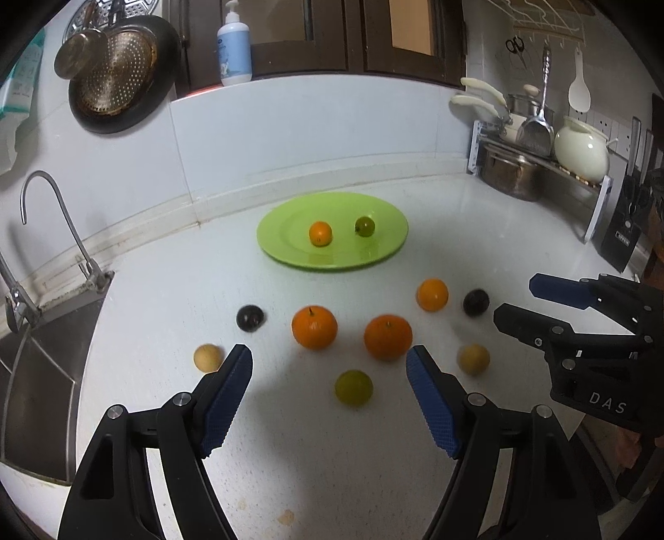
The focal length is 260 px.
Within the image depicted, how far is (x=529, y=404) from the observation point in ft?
0.51

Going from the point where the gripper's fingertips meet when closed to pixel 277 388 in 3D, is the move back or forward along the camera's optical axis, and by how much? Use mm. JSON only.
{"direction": "forward", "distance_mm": 66}

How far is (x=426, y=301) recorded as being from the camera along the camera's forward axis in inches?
9.41

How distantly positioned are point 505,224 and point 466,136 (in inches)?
13.49

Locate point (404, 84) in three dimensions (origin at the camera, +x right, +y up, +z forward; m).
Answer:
(0.165, 0.431, 0.418)

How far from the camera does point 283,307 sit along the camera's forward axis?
26.8 cm

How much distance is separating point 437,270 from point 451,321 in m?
0.08

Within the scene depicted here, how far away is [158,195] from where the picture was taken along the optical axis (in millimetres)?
382

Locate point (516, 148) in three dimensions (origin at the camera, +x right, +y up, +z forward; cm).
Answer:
(45.3, 32.2, 42.7)

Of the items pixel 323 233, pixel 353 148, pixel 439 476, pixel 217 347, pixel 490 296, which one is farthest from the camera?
pixel 353 148

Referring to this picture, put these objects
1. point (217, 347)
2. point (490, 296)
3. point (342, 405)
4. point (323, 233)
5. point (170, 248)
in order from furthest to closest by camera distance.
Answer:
point (170, 248) > point (323, 233) > point (490, 296) > point (217, 347) > point (342, 405)

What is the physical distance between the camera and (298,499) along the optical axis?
0.13 meters

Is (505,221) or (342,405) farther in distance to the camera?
(505,221)

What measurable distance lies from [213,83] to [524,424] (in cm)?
58.9

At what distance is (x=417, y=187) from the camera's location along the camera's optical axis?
0.52 m

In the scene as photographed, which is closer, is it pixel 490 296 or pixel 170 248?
pixel 490 296

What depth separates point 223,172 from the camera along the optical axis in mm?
414

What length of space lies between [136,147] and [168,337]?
0.35m

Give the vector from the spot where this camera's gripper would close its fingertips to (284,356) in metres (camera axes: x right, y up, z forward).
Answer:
(-0.040, -0.033, 0.091)

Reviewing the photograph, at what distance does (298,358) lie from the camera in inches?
8.63

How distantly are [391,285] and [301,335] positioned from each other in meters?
0.13

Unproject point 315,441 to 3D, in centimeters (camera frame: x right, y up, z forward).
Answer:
(-1.0, -11.8, 16.2)

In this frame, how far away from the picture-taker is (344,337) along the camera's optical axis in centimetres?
23.5

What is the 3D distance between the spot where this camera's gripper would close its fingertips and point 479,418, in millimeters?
85

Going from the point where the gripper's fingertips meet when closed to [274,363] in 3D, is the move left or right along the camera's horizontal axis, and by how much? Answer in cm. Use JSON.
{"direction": "left", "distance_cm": 4.9}

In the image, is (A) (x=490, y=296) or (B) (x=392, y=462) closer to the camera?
(B) (x=392, y=462)

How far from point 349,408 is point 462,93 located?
2.430ft
